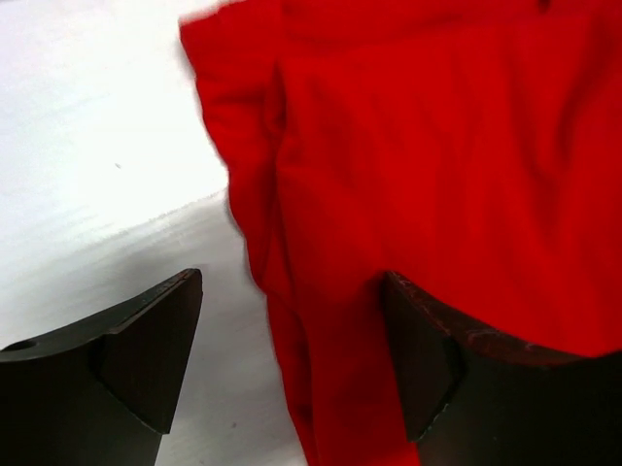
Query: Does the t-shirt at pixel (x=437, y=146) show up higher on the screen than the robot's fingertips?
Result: Yes.
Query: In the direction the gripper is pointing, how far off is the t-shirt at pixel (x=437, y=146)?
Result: Approximately 5.0 cm.
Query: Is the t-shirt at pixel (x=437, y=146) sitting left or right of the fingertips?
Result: Right.
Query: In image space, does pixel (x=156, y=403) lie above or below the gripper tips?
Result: Below.
